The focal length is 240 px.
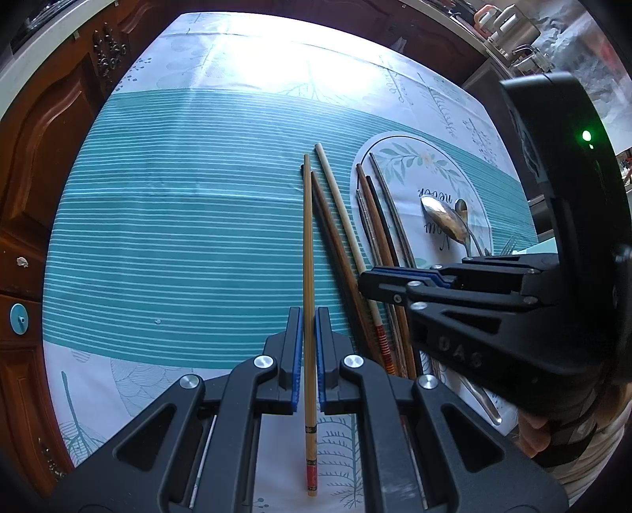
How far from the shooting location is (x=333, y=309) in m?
0.22

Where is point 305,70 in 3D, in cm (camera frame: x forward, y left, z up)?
(30.3, 0.8, 27.5)

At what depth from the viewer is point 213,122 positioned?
0.776ft

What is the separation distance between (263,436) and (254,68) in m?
0.45

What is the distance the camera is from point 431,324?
11.1 centimetres

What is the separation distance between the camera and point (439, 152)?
341 millimetres

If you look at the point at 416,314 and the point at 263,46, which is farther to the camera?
the point at 263,46

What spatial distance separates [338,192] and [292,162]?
6.0cm

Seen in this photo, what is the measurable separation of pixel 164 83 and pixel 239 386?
351 millimetres

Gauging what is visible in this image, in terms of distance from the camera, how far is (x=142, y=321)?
0.16 metres

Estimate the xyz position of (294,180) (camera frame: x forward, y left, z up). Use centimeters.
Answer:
(24.6, 1.7, 7.1)

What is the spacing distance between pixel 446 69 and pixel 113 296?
1390 millimetres

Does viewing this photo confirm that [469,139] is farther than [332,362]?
Yes

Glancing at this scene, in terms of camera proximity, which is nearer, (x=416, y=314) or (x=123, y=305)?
(x=416, y=314)

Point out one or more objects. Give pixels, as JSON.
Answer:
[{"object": "bamboo chopstick", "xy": [308, 245]}]

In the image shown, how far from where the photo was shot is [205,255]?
0.20 m

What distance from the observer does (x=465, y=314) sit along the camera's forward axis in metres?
0.10

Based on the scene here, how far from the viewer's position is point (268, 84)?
274mm
